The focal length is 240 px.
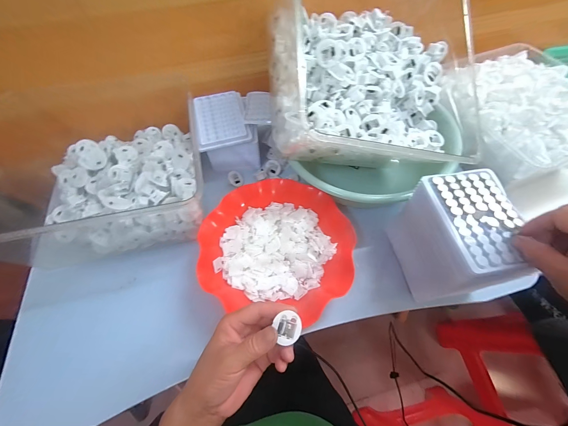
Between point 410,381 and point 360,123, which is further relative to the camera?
point 410,381

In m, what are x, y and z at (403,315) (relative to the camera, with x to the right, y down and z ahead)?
(0.472, 0.404, 0.957)

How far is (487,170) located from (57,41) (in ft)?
2.197

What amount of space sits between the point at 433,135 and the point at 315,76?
8.40 inches

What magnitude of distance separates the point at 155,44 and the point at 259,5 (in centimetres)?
21.3

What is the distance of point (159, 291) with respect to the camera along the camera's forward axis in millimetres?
394

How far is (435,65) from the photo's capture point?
0.395m

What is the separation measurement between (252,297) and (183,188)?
0.188m

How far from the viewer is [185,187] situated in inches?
13.82

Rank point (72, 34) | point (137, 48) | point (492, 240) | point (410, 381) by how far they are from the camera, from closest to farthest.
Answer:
1. point (492, 240)
2. point (72, 34)
3. point (137, 48)
4. point (410, 381)

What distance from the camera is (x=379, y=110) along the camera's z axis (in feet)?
1.265

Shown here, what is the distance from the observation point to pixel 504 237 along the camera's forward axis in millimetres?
274

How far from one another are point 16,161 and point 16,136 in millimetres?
50

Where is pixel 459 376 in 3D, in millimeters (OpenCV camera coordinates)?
(607, 565, 841)

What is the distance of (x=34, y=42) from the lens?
0.376 metres

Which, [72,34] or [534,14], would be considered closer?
[72,34]

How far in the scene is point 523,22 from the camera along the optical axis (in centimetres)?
125.0

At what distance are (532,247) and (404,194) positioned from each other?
0.144m

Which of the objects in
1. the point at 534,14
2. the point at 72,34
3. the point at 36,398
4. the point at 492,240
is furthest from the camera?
the point at 534,14

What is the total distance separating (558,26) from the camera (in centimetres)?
120.3

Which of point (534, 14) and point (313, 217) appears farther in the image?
point (534, 14)

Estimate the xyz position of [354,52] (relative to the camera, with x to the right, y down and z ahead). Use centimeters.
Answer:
(11.3, -25.5, 38.8)

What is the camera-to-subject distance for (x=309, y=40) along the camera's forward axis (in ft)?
1.205
